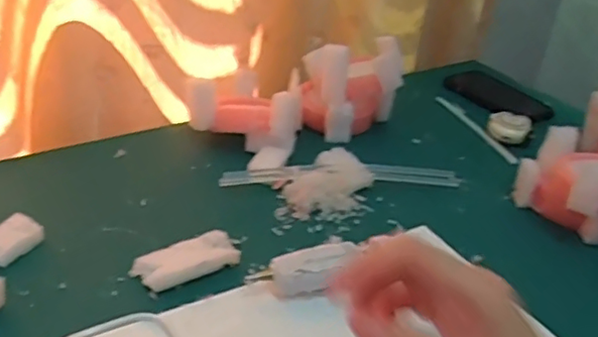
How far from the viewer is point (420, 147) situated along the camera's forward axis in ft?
2.523

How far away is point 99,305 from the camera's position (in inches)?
19.75

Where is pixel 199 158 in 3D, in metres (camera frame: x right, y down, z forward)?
(-0.112, -0.011, 0.691)

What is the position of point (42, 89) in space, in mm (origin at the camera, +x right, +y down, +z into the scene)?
(-310, -96, 739)

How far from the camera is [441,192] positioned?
2.241ft

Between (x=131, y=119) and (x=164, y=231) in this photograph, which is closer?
(x=164, y=231)

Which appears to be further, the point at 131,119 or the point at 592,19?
the point at 592,19

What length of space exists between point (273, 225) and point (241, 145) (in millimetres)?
138

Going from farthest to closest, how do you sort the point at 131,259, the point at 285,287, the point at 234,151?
the point at 234,151
the point at 131,259
the point at 285,287

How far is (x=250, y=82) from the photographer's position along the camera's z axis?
78.9cm

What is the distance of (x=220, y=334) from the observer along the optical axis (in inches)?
18.40

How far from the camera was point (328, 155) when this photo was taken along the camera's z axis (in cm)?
67.7

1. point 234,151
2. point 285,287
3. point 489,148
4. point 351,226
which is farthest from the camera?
point 489,148

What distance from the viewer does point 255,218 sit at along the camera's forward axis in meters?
0.610

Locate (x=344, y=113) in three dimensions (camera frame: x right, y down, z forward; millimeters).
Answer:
(54, -66, 736)

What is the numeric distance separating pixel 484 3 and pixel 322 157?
1.668 feet

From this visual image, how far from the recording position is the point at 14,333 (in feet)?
1.533

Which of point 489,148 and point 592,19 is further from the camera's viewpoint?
point 592,19

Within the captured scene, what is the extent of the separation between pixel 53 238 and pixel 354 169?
1.010 feet

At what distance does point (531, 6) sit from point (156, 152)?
88.5 centimetres

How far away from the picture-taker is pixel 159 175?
662mm

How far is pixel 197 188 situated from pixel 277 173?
8.5 cm

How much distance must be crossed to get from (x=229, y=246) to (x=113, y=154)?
0.213 meters
